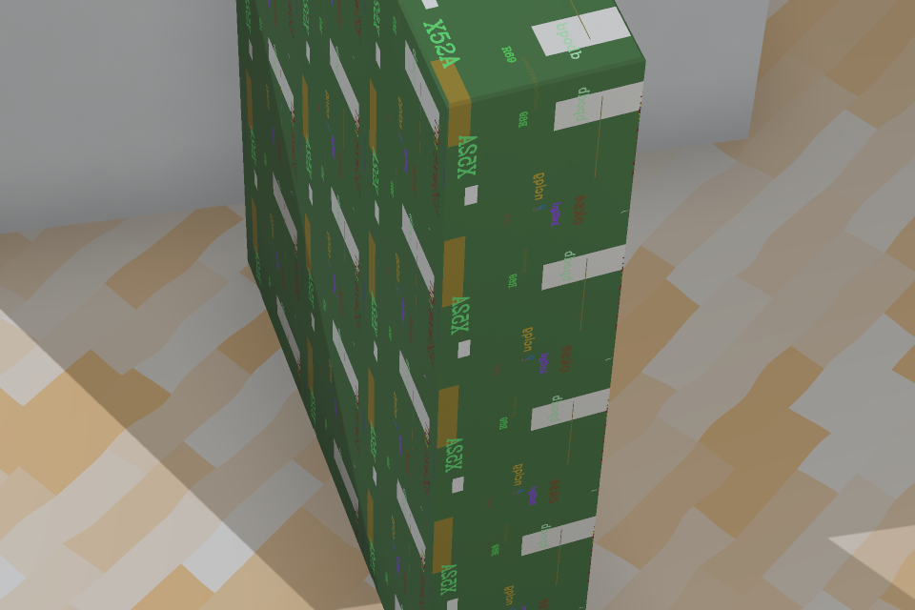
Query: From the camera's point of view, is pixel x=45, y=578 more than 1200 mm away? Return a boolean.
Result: False
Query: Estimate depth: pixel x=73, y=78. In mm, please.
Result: About 1026 mm.
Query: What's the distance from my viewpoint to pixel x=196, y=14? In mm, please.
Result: About 1014 mm.
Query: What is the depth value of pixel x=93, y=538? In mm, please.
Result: About 1002 mm.
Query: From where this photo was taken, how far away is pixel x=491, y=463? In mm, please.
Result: About 863 mm.
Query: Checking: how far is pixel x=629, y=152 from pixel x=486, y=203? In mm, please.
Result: About 39 mm.
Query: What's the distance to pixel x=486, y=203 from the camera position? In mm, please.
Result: About 771 mm.
